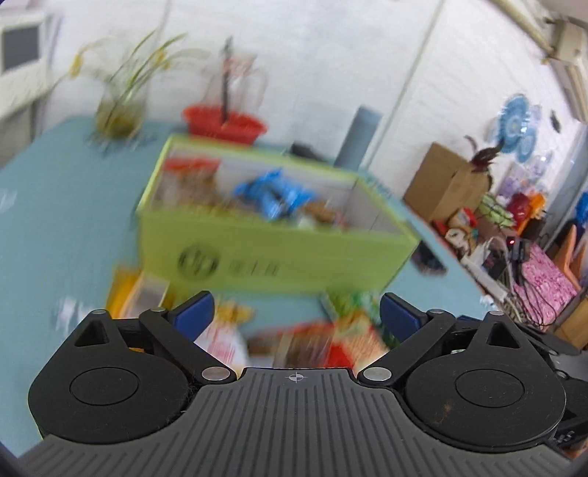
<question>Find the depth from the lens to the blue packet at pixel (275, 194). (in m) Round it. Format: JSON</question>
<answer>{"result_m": 0.31}</answer>
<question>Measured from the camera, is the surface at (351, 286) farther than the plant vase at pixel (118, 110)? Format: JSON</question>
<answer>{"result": false}</answer>
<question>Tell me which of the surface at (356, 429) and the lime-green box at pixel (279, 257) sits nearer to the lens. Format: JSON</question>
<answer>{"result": "surface at (356, 429)"}</answer>
